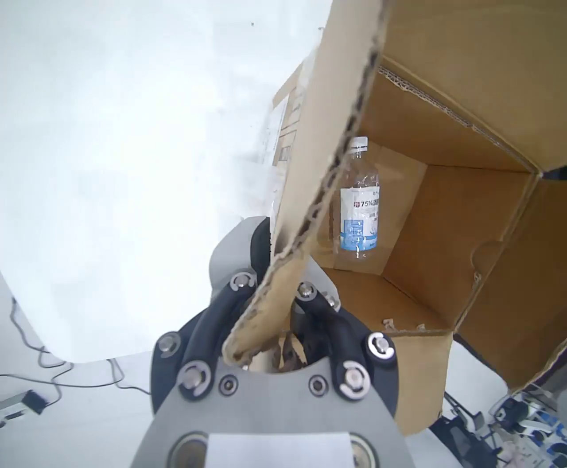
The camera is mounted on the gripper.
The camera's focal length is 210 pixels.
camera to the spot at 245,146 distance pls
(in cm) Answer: 29.6
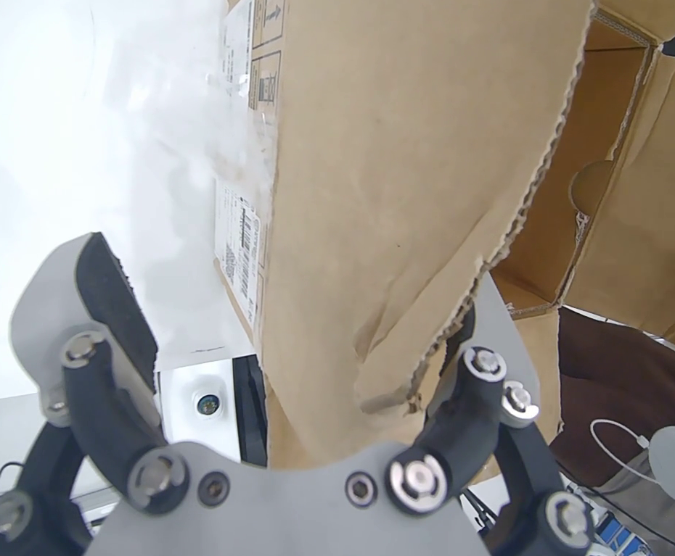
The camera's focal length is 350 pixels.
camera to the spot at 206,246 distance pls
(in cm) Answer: 32.5
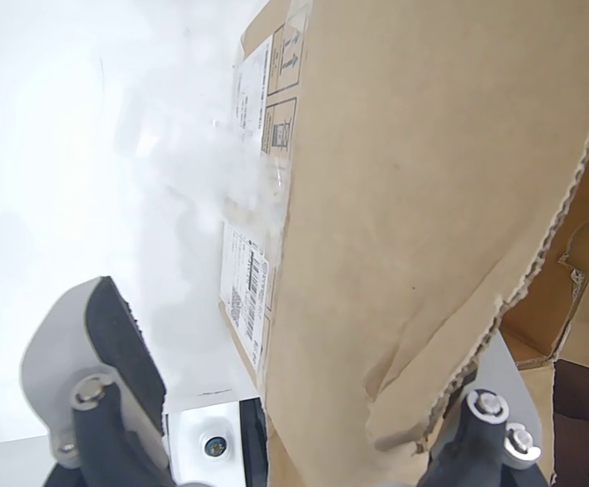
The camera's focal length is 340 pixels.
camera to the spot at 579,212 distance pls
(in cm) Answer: 31.3
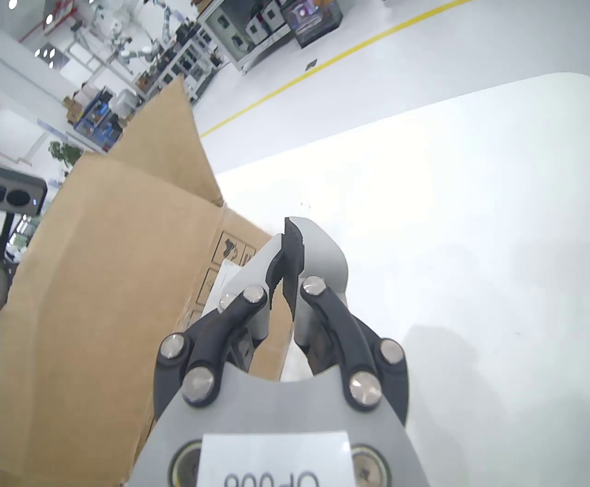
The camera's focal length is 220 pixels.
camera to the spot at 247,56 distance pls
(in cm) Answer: 309.0
